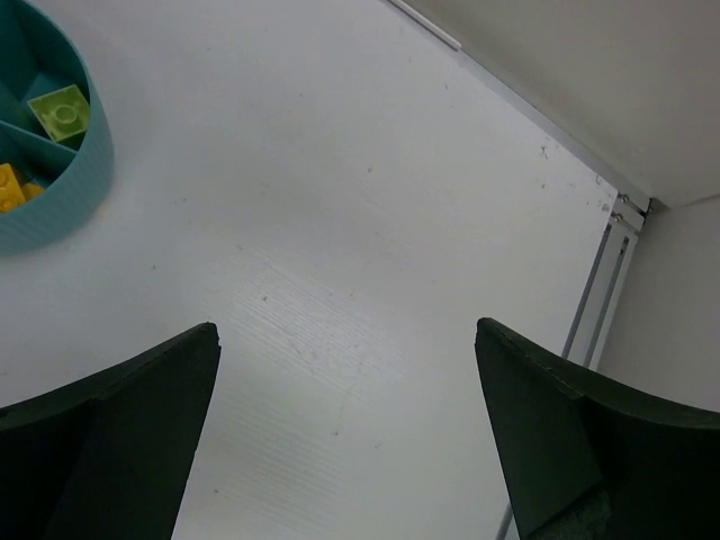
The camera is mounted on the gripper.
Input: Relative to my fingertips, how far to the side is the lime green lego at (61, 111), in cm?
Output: left: 19.3 cm
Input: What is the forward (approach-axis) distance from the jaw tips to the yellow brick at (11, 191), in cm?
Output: 11.4 cm
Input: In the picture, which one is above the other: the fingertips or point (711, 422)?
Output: the fingertips
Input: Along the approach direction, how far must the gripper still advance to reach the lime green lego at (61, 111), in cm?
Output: 18.8 cm
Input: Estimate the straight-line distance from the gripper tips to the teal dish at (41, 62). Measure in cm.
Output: 31.1 cm
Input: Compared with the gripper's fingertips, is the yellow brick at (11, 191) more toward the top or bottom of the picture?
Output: top
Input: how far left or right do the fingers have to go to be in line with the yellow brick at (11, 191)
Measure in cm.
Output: left: 19.2 cm
